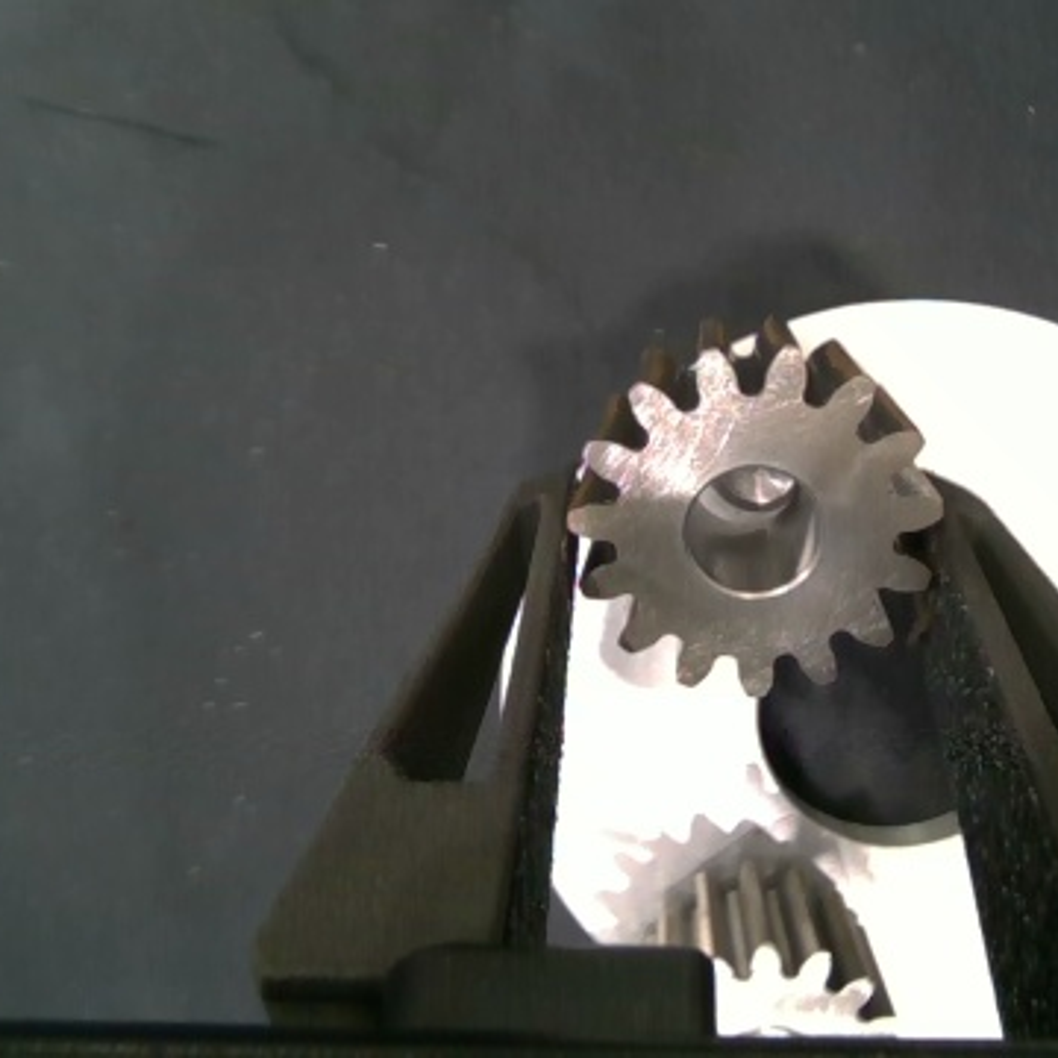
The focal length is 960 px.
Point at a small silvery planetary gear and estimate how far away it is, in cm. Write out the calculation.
Pixel: (736, 556)
Endpoints: (679, 637), (853, 361)
Size in the image = √((853 - 679)² + (637 - 361)²) = 326 px
Actual size ≈ 3.7 cm
Depth = focal length · actual size / size in the image = 960 · 3.7 / 326 = 10.9 cm
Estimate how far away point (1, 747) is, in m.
0.169
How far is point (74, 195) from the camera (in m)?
0.155
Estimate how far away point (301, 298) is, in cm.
15.8
